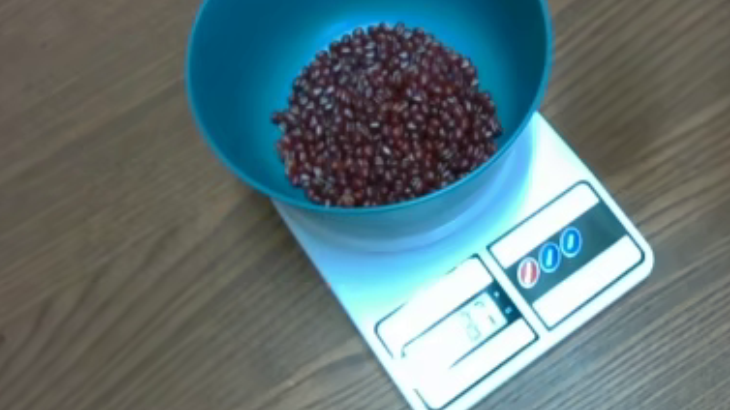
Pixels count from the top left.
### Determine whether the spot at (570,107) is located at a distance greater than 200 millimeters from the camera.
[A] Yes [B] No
[A]

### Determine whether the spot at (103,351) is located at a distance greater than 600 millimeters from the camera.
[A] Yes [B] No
[B]

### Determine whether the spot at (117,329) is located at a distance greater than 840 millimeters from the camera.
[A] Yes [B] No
[B]

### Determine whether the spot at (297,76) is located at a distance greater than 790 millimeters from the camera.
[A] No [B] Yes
[A]

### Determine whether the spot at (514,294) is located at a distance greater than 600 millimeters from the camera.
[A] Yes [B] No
[B]

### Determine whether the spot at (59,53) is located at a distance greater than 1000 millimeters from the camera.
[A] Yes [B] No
[B]

